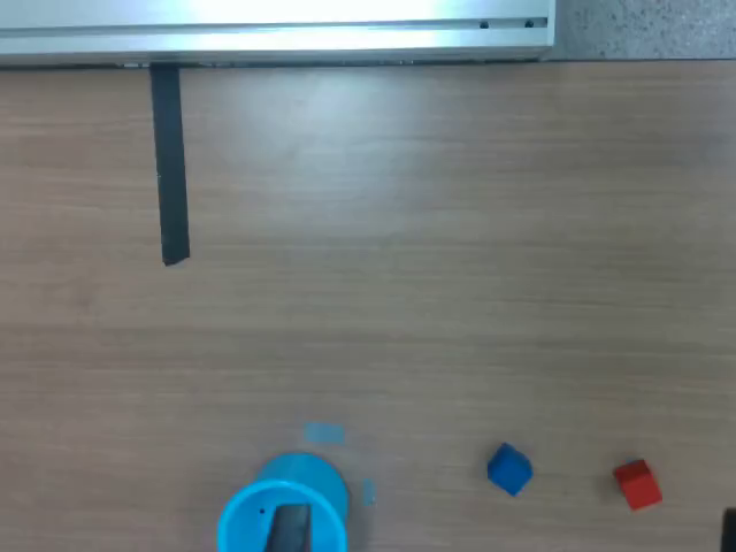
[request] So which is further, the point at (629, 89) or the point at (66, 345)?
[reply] the point at (66, 345)
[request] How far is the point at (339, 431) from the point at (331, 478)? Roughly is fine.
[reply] 39 millimetres
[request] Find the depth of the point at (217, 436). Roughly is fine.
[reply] 605 millimetres
